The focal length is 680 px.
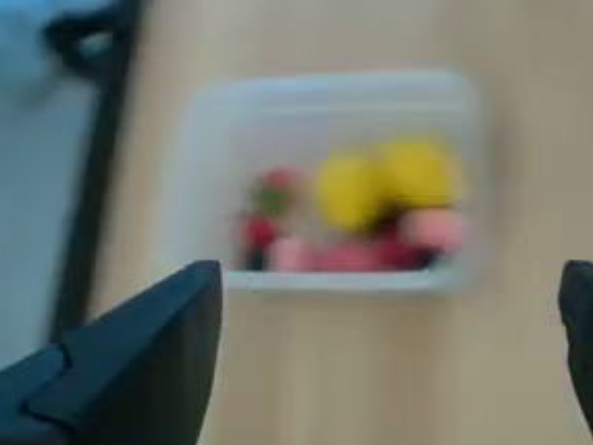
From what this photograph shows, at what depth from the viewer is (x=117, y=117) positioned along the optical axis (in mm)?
520

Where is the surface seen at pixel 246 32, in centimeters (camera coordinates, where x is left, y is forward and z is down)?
(3.8, 51.6, -14.8)

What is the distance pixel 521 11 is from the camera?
450 mm

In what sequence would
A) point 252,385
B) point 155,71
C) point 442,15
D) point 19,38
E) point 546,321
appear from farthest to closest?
point 19,38 > point 155,71 > point 442,15 > point 252,385 > point 546,321

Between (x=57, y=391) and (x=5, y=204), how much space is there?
167.9 centimetres

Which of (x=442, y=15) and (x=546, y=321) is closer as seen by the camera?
(x=546, y=321)

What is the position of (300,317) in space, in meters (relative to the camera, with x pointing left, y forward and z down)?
(-0.003, 0.429, 0.059)

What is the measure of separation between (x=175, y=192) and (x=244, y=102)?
82 millimetres

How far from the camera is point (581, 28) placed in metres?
0.432

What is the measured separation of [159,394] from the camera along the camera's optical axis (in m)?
0.077

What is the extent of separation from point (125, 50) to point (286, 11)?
0.133m

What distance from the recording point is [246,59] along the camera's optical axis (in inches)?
20.01

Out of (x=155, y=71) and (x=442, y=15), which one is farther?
(x=155, y=71)

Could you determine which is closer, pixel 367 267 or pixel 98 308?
pixel 367 267

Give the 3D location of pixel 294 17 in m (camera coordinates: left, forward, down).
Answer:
(0.001, 0.507, -0.157)

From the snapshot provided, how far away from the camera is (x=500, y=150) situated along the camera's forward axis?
42.3cm

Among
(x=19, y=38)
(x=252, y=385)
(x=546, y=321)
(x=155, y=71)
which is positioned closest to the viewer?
(x=546, y=321)

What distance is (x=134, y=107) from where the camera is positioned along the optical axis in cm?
52.5

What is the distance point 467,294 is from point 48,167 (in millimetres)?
1395

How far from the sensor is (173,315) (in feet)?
0.282

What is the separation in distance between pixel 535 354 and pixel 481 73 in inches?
7.38

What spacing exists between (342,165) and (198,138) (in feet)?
0.431

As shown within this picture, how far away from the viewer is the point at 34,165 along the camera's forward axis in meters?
1.623
